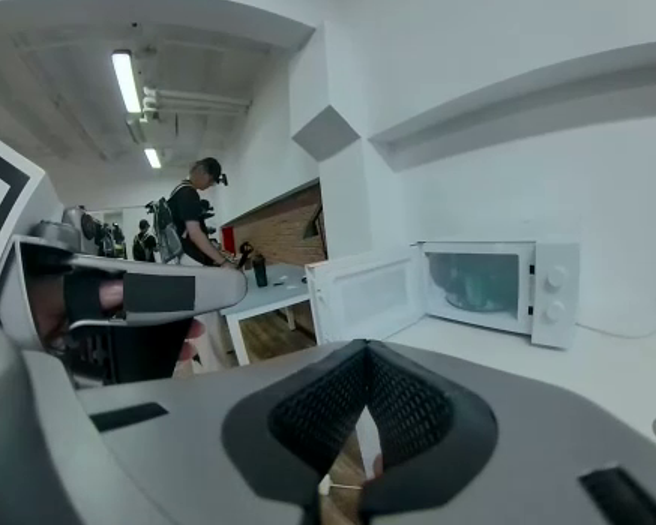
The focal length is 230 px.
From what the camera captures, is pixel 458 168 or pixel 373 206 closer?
pixel 458 168

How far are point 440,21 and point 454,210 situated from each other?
0.743m

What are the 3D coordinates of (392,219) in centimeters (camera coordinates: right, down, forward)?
(30.3, -20.0, 102.6)

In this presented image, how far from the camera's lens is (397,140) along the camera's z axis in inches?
36.67

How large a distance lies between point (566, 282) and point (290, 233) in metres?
2.116

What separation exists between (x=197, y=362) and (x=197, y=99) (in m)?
2.880

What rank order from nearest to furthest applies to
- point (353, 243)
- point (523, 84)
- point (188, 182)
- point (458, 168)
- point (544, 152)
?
point (523, 84) → point (544, 152) → point (458, 168) → point (353, 243) → point (188, 182)

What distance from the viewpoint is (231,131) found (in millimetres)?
3425

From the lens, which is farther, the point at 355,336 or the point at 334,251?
the point at 334,251

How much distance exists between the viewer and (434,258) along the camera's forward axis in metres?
0.659

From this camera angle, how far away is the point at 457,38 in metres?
0.445

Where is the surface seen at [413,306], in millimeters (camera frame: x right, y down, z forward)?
(256, 141, 661)

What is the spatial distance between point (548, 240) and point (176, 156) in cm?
594.5

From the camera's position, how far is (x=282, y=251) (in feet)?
8.069

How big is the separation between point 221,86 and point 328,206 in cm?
276.9

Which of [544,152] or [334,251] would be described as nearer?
[544,152]

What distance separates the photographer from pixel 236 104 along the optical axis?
2.526 meters

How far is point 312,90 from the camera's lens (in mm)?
910

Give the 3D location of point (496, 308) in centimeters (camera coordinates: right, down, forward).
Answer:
(45.3, 14.3, 52.0)

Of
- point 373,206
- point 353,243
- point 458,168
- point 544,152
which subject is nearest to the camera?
point 544,152

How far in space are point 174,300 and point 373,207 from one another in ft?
3.105

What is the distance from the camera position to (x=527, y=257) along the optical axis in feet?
1.294

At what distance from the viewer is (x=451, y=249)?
56.7 centimetres
